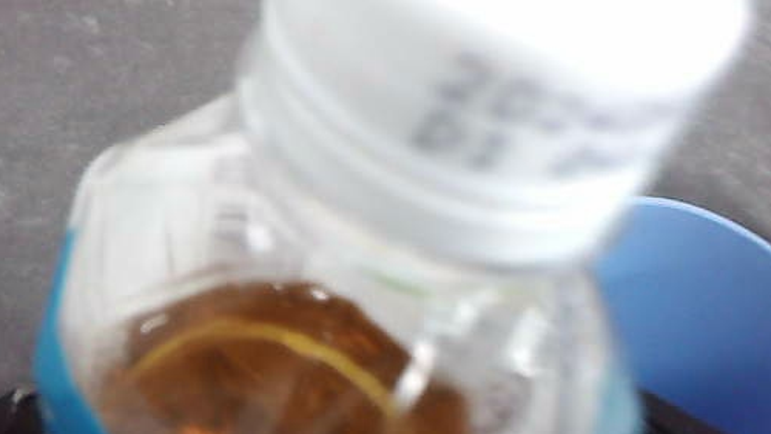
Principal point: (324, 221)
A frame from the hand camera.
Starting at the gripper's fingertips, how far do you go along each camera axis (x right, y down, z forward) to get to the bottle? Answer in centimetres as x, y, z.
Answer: 0.0, -0.2, 0.8
